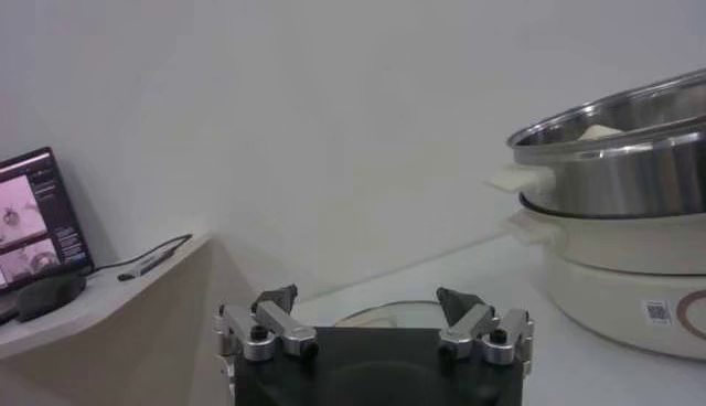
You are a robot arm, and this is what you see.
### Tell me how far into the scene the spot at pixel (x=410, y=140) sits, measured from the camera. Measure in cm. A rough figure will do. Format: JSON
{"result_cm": 70}

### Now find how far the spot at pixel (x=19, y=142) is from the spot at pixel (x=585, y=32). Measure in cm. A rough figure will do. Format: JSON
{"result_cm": 109}

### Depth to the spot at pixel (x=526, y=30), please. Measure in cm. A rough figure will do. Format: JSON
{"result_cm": 67}

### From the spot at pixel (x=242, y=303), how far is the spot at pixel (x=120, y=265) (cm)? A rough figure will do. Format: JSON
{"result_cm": 24}

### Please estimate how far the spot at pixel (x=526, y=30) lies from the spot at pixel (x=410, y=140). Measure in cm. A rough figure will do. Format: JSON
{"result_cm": 29}

